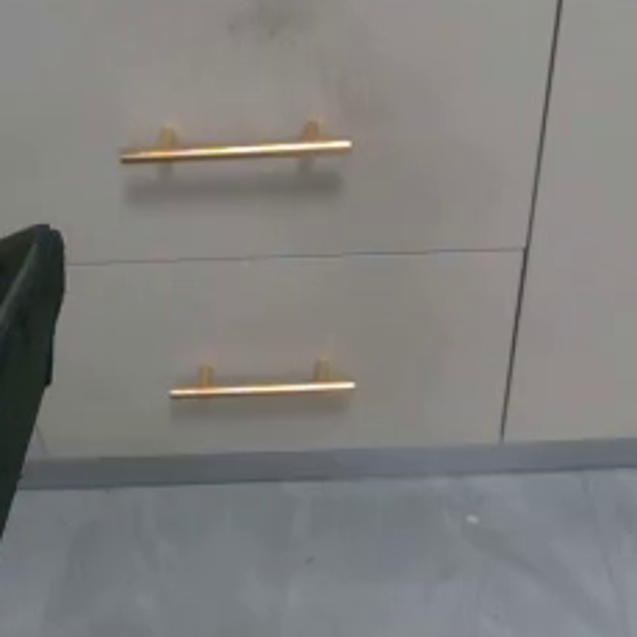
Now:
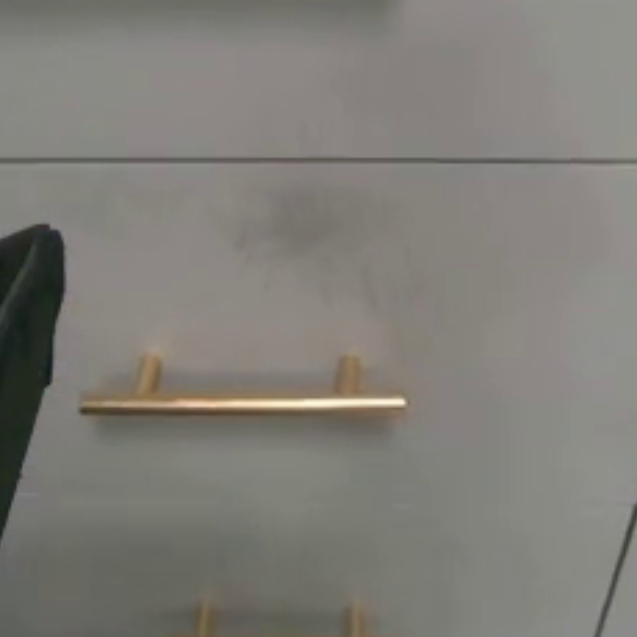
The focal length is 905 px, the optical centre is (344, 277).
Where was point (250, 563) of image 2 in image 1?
[241, 323]
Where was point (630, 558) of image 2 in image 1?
[527, 306]
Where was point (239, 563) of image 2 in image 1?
[233, 324]
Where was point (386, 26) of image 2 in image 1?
out of view
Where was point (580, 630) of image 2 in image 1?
[497, 382]
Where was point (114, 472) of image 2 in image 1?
[139, 237]
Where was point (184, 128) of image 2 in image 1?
out of view
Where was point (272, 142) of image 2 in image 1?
out of view
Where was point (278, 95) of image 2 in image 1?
out of view
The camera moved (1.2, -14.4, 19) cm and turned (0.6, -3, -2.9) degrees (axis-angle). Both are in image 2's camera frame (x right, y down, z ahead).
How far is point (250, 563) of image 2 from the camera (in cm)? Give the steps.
Match in image 1: (241, 323)
Lens distortion: small
Without the rotation = (241, 323) rotated by (-0.6, 3, 2.9) degrees = (286, 328)
Disparity in y = 328 - 563 = -235 px
Pixels from centre = 328 - 277 = 51 px
Depth = (focal length * move down - pixels from centre * move ahead) / disparity = (905 * (-14.4) - 51 * 19) / (-235) = (-13032 - 969) / (-235) = -14001 / (-235) = 59.6 cm
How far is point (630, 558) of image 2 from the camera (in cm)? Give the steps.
Match in image 1: (527, 306)
Lens distortion: small
Without the rotation = (527, 306) rotated by (-0.6, 3, 2.9) degrees = (575, 326)
Disparity in y = 326 - 558 = -232 px
Pixels from centre = 326 - 277 = 49 px
Depth = (focal length * move down - pixels from centre * move ahead) / disparity = (905 * (-14.4) - 49 * 19) / (-232) = (-13032 - 931) / (-232) = -13963 / (-232) = 60.2 cm
